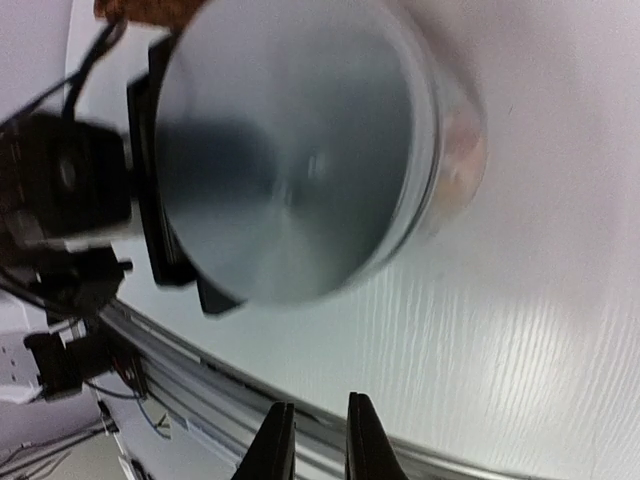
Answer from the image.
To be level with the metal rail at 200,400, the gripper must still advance 5.5 in.
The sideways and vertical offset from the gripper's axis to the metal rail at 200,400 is 4.3 in left and 7.3 in down.
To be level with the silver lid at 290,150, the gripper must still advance 0.6 in.
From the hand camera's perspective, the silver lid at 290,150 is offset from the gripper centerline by 2.9 in up.
